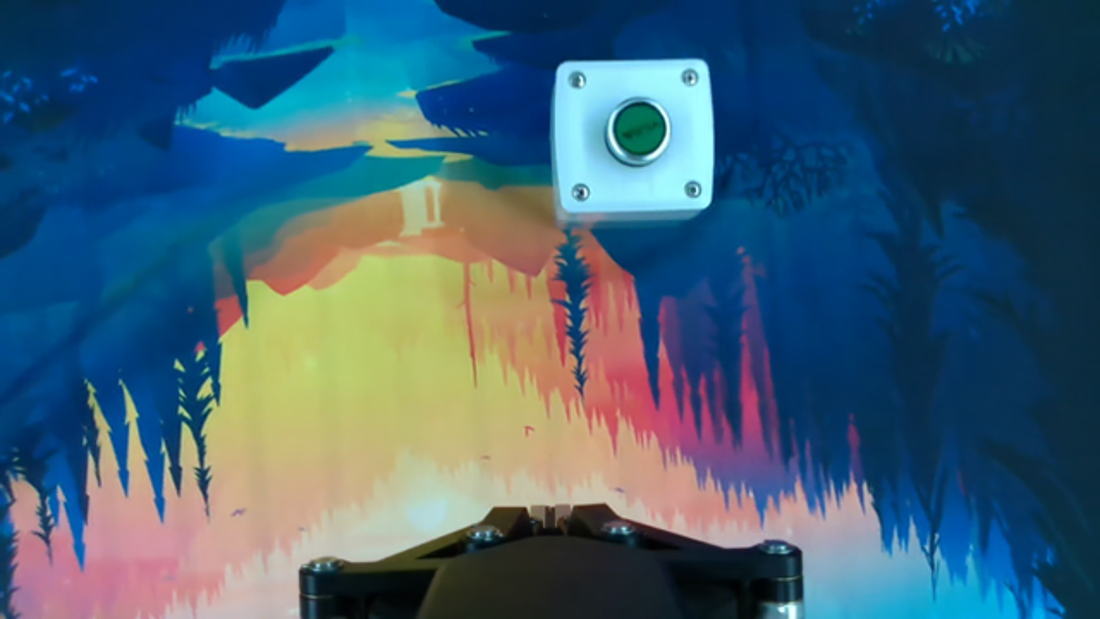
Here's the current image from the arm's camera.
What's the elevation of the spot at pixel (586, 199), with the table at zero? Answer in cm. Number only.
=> 7.0
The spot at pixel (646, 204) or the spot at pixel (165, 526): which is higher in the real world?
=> spot at pixel (646, 204)
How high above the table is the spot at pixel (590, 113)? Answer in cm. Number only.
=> 7.2
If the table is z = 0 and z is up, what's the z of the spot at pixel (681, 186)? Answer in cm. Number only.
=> 7.0
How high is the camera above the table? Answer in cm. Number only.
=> 42.8
